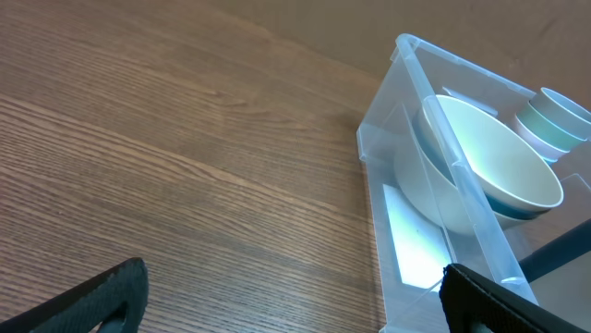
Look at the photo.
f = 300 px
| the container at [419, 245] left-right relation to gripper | Right. |
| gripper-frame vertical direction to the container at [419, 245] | Down. |
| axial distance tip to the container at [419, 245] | 17.9 centimeters. |
